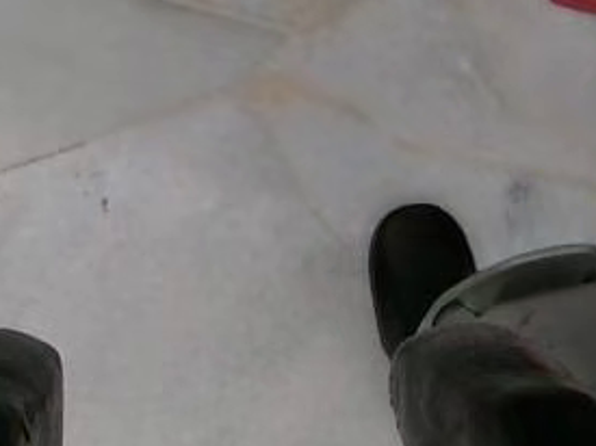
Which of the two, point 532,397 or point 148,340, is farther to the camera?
point 148,340

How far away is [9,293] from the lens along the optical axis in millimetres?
630

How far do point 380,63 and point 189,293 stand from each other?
20.7cm

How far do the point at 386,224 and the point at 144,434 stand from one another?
0.754 ft

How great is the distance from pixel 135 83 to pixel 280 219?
14.2cm

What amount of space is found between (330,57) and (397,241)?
0.446 feet

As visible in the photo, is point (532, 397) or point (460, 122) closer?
point (532, 397)

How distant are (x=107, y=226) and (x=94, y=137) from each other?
6.5 cm

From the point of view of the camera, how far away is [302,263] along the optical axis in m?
0.63

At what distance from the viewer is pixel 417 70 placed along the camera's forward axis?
633 mm

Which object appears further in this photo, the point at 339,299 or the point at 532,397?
the point at 339,299

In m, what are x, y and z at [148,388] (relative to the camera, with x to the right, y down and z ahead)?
(-0.109, 0.121, 0.630)

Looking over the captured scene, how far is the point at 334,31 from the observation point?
633 millimetres

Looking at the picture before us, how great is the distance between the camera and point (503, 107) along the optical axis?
63.3cm

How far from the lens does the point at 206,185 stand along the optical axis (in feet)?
2.07

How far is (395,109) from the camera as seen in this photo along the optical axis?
0.63 meters

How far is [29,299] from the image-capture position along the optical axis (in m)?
0.63

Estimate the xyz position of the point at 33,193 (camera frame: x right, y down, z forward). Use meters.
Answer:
(-0.193, -0.022, 0.631)

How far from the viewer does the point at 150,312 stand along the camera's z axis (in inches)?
24.82

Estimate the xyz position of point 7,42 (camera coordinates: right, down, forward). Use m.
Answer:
(-0.211, -0.131, 0.632)

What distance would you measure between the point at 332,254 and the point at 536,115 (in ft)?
0.54
